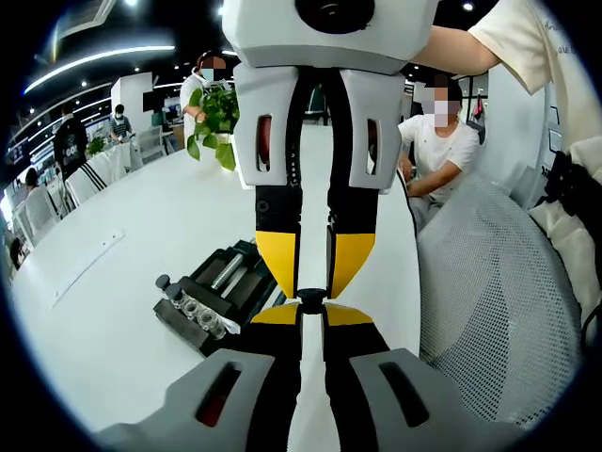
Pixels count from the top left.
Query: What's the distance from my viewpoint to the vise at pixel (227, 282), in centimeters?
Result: approximately 22.2 cm
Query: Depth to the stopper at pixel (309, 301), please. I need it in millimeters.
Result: approximately 116 mm
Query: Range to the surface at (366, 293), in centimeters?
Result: approximately 24.6 cm
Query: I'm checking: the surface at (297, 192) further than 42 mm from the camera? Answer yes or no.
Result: yes
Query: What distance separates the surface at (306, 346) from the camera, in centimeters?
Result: approximately 18.5 cm
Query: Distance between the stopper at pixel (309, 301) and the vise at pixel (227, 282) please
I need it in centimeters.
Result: approximately 14.9 cm
